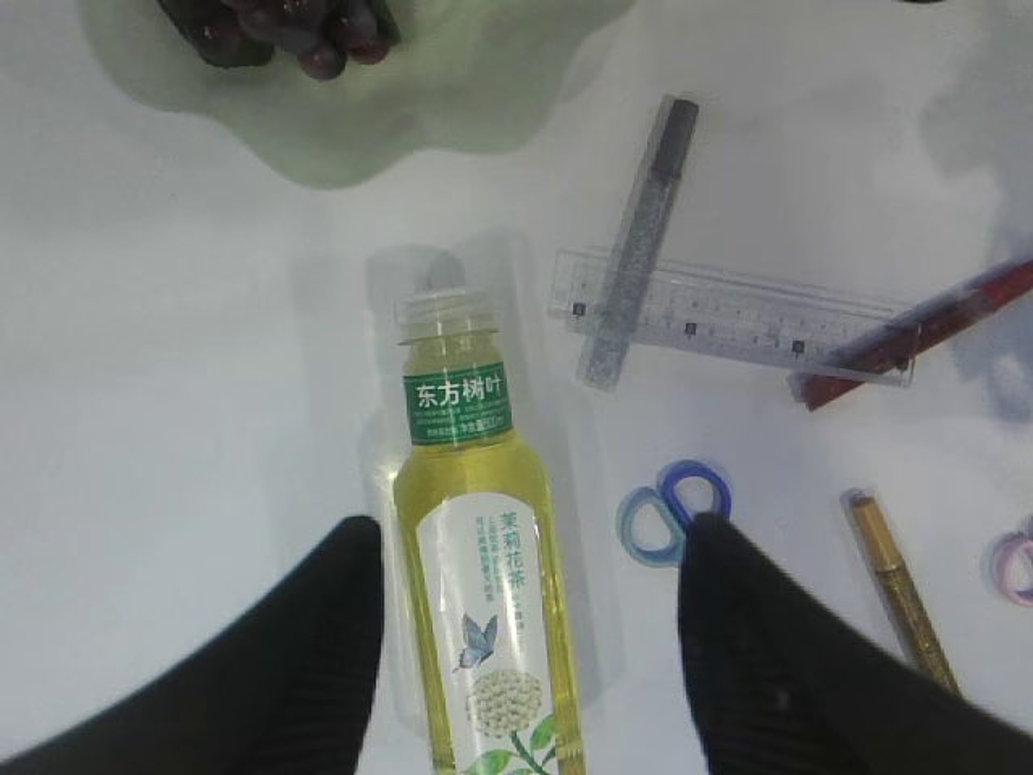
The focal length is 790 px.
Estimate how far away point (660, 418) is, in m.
0.359
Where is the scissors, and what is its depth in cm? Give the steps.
Pixel: (665, 499)
Edge pixels: (630, 552), (714, 471)
Size in pixels = sqrt((714 - 630)^2 + (552 - 471)^2) = 117 px
Real size ≈ 5.3 cm
Distance from the camera = focal length * real size / size in pixels = 790 * 5.3 / 117 = 35.8 cm
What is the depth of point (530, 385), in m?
0.350
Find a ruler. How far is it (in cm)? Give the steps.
Pixel: (707, 310)
Edge pixels: (727, 358), (742, 273)
Size in pixels = sqrt((742 - 727)^2 + (358 - 273)^2) = 86 px
Real size ≈ 3.9 cm
Distance from the camera = focal length * real size / size in pixels = 790 * 3.9 / 86 = 35.8 cm
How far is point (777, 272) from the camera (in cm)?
36.2
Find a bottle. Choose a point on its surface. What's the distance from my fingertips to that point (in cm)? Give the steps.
Where the fingertips would meet: at (531, 570), depth ≈ 12.0 cm
Bottle: at (472, 485), depth ≈ 28.9 cm
Ahead = object depth - fingertip depth = 28.9 - 12.0 = 16.9 cm
Right of the fingertips ≈ -1.8 cm
Down from the fingertips ≈ 1.4 cm
Total distance = sqrt(ahead^2 + right^2 + down^2) = sqrt(16.9^2 + (-1.8)^2 + 1.4^2) = 17.1 cm
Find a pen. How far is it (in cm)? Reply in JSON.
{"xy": [909, 614], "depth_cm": 36.8}
